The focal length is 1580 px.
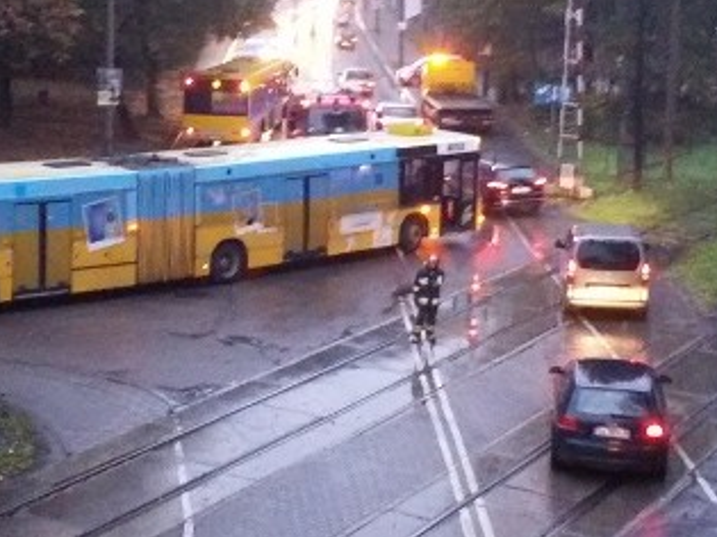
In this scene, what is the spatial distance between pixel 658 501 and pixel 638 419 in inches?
38.3

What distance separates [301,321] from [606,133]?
97.1ft

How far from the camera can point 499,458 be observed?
1986 centimetres

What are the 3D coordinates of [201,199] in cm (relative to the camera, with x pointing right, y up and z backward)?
(-298, 132, -2990)

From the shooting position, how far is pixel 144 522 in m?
16.9

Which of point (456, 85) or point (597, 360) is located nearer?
point (597, 360)

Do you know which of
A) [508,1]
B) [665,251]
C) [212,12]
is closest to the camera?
[665,251]

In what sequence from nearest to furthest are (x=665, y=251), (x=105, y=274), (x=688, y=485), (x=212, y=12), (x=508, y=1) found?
(x=688, y=485) < (x=105, y=274) < (x=665, y=251) < (x=212, y=12) < (x=508, y=1)

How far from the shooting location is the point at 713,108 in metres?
56.1

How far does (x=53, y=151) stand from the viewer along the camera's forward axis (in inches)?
1739

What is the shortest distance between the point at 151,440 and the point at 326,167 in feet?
44.6

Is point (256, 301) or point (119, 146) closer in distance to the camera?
point (256, 301)

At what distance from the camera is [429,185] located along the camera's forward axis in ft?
115

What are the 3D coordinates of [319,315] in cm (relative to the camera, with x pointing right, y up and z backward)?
(-69, -83, -2829)

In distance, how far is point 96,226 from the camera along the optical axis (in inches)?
1104

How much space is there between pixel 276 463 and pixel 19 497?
3.25 meters

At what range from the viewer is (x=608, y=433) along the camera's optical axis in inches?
737

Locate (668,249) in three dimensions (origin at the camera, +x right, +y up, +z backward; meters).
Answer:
(6.89, 0.44, -35.42)

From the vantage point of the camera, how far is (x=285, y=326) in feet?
89.0

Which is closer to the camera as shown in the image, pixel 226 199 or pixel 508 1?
pixel 226 199

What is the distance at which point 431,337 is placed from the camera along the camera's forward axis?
2606cm

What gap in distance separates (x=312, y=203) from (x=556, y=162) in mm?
18562

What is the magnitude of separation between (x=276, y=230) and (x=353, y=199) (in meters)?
2.38
